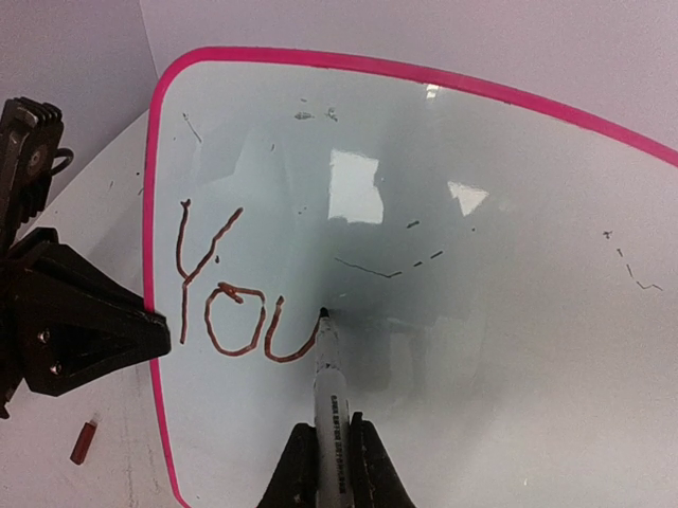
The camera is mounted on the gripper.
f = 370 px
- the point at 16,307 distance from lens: 123mm
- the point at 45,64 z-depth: 370mm
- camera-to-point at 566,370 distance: 130mm
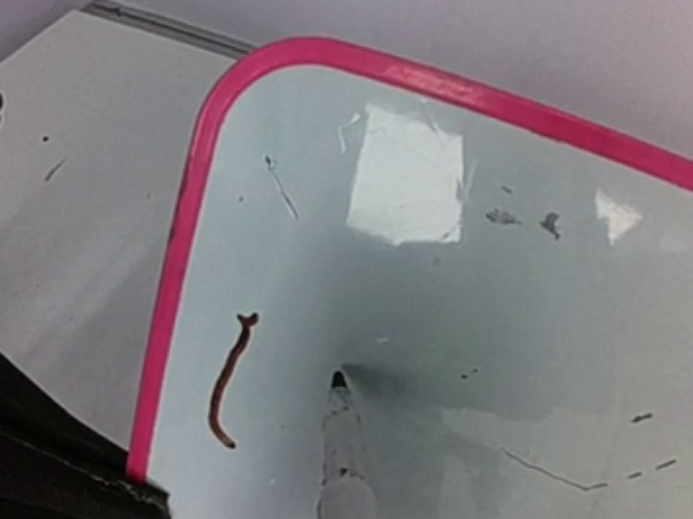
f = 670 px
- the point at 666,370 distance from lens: 135mm
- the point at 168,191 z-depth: 473mm
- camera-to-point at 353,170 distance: 143mm
